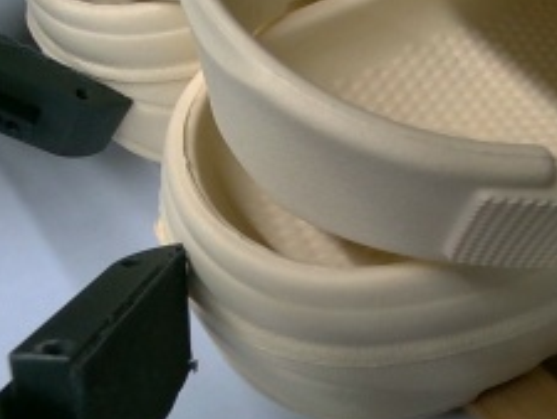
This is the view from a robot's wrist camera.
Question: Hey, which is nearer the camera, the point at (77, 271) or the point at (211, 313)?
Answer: The point at (211, 313)

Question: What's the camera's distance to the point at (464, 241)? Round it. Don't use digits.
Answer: Six centimetres

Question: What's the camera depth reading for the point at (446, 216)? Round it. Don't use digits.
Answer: Six centimetres

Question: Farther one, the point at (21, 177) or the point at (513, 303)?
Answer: The point at (21, 177)

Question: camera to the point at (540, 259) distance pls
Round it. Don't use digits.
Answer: Seven centimetres

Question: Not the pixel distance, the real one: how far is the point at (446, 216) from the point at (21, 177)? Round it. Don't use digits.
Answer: Seventeen centimetres

